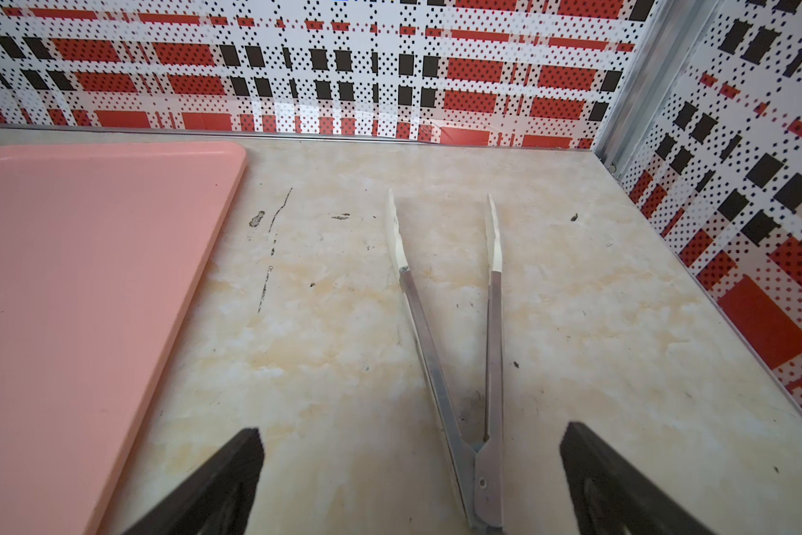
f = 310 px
Need to align with the pink tray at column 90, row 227: what's my horizontal and vertical correction? (in inches) 10.3 to the left and 0.0 up
What's the approach distance from the fingertips to the pink tray? (in inches) 7.4
